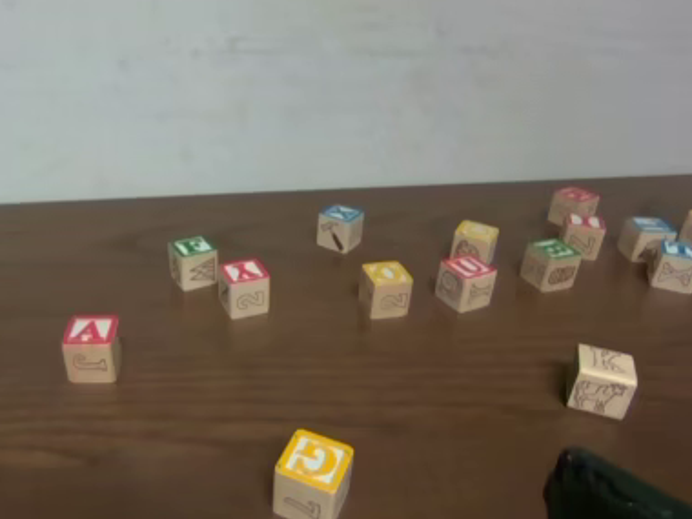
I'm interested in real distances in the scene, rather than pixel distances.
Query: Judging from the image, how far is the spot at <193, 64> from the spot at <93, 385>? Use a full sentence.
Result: The straight-line distance between the spot at <193, 64> and the spot at <93, 385> is 33.1 cm.
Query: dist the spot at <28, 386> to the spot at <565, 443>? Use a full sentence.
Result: In the real scene, the spot at <28, 386> and the spot at <565, 443> are separated by 31.7 cm, point to point.
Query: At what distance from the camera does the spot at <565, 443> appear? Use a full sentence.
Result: The z-distance from the camera to the spot at <565, 443> is 34.9 cm.
